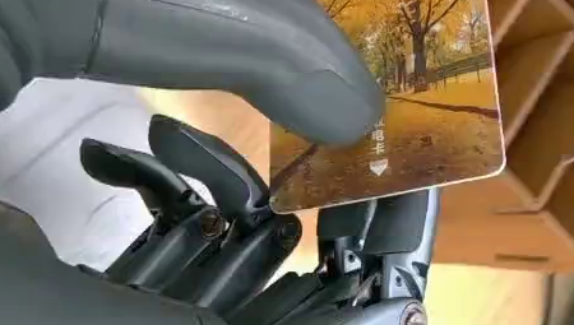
What's the distance from my viewpoint to the point at (342, 241)? Round it. Reply in plain English.
Maybe 0.14 m.
Which of the point at (559, 110) or the point at (558, 320) is the shorter distance from the camera? Reply in plain English.
The point at (559, 110).
How far away from the viewer does the point at (156, 272) sit? Round it. Reply in plain English.
I'd estimate 0.16 m.
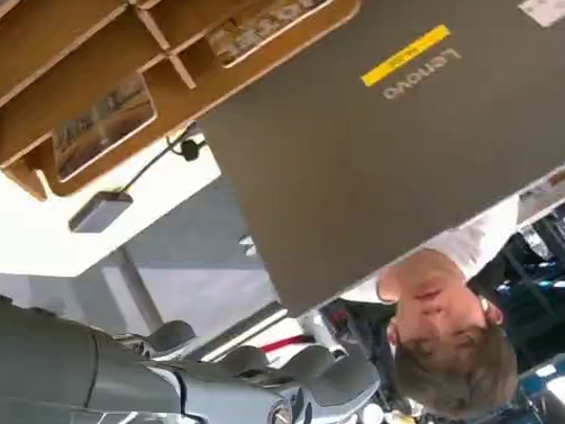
What's the distance from my viewpoint to the point at (544, 146)? Round it. Reply in plain English.
Maybe 0.33 m.
Which of the point at (106, 99) or the point at (234, 172) is the shorter distance from the camera? Reply in plain English.
The point at (106, 99).
How far away from the viewer does the point at (476, 155) sit? Round it. Reply in plain English.
I'd estimate 0.35 m.
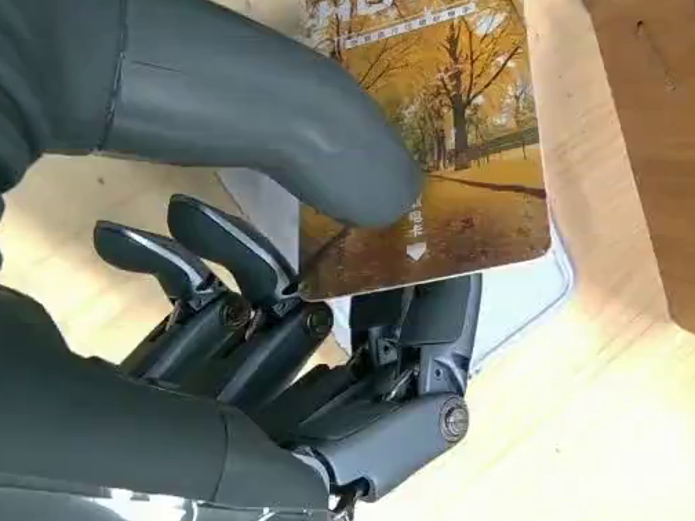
What's the distance from my viewpoint to the point at (595, 360)? Round it. Reply in plain English.
Maybe 0.26 m.
Which of the point at (512, 513) or the point at (505, 317) is the shorter distance from the camera? Reply in plain English.
The point at (505, 317).
How far away from the viewer does the point at (47, 239) sit? Round it. Reply in plain English.
I'd estimate 0.21 m.
